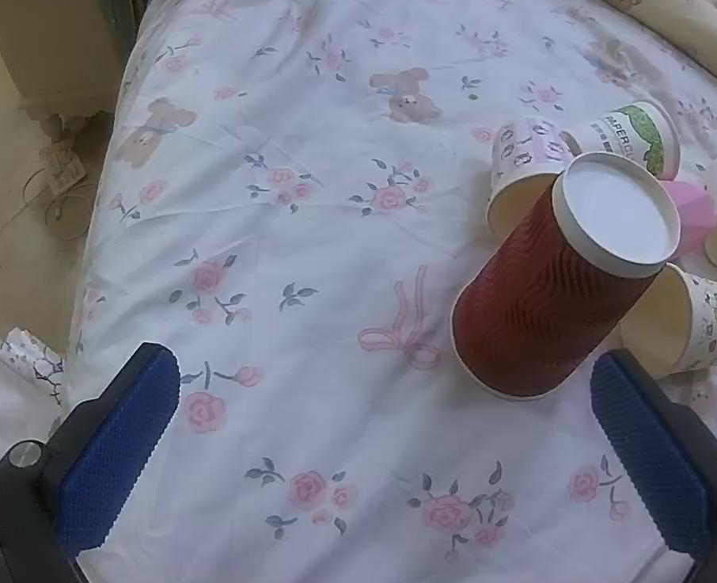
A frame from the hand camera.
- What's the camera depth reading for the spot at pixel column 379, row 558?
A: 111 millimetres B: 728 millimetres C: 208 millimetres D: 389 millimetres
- C
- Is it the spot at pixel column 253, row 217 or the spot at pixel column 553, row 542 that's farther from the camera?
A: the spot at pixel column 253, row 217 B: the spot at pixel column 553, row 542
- A
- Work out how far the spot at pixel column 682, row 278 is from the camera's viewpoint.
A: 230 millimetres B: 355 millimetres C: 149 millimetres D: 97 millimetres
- A
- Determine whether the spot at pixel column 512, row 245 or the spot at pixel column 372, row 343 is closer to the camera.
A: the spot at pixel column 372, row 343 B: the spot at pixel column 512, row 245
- B
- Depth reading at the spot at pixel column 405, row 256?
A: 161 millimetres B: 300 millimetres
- B
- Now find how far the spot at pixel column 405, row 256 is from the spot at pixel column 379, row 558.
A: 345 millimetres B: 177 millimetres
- B
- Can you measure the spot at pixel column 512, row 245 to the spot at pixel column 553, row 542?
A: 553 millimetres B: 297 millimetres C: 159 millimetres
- C
